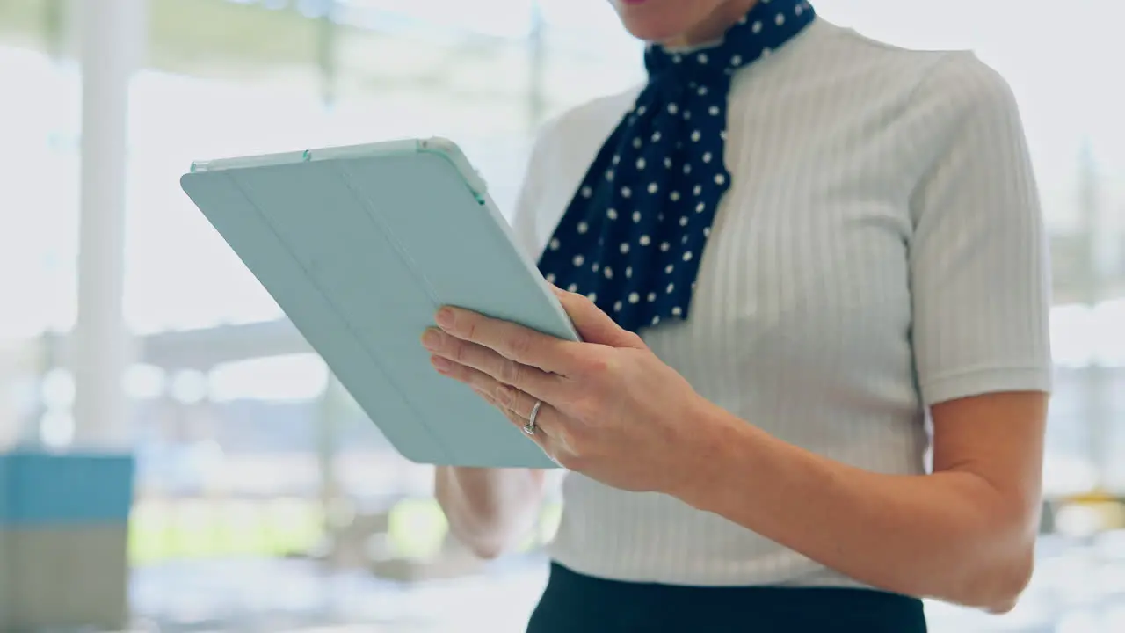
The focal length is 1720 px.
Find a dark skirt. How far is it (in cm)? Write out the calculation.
Position in the image: (717, 607)
Endpoints: (538, 607), (923, 614)
Apparent span = √((923 - 538)² + (614 - 607)²) = 385 px
Real span ≈ 25.6 cm
Distance from the camera = focal length × real span / apparent span = 1720 × 25.6 / 385 = 114.4 cm
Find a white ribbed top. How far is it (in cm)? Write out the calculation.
Position in the image: (828, 280)
Endpoints: (630, 578), (972, 55)
Apparent span = √((972 - 630)² + (578 - 55)²) = 625 px
Real span ≈ 42.3 cm
Distance from the camera = focal length × real span / apparent span = 1720 × 42.3 / 625 = 116.4 cm
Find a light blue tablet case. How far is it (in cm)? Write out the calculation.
Position in the image: (387, 277)
Endpoints: (269, 156), (553, 467)
Apparent span = √((553 - 269)² + (467 - 156)²) = 421 px
Real span ≈ 25.0 cm
Distance from the camera = focal length × real span / apparent span = 1720 × 25.0 / 421 = 102.1 cm
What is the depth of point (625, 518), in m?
1.213
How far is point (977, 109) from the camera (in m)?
1.148
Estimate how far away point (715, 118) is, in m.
1.273
